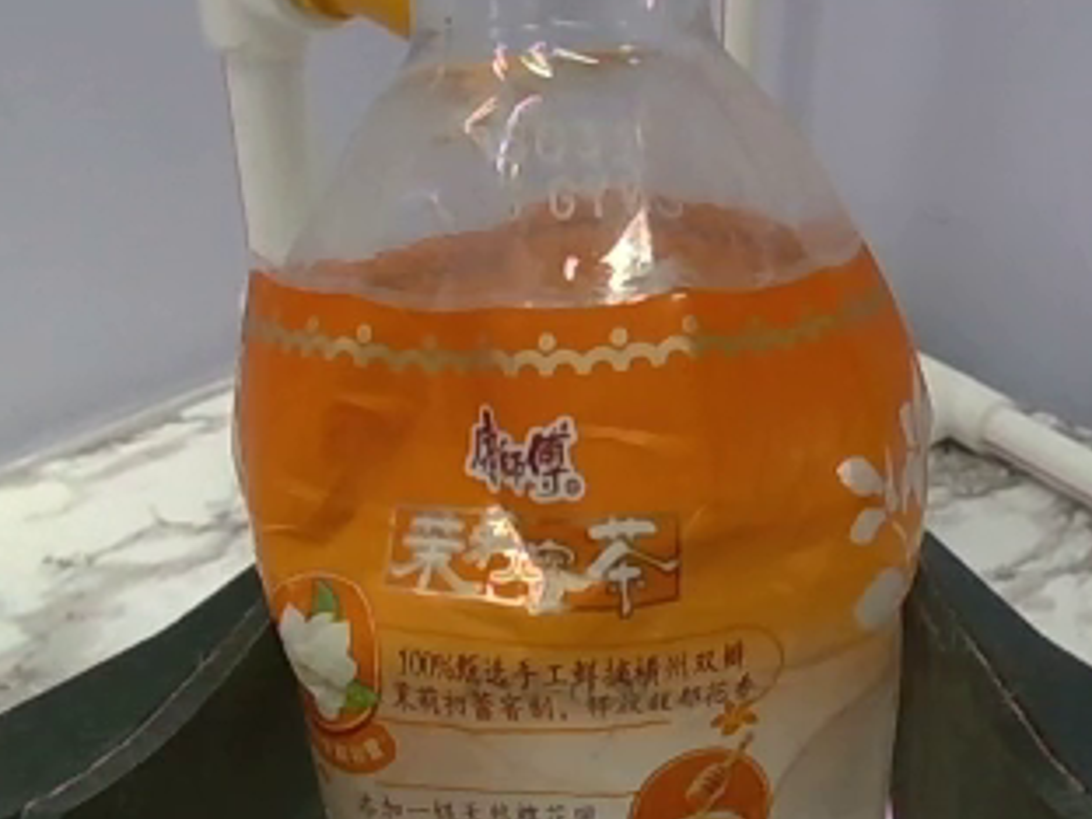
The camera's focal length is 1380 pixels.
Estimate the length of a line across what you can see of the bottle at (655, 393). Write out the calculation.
True size ≈ 5.8 cm
Opposite edges: (239, 393), (922, 393)
Size in the image = 922 − 239 = 683 px
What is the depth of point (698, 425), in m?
0.10
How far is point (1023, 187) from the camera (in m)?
0.80
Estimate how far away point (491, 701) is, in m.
0.10
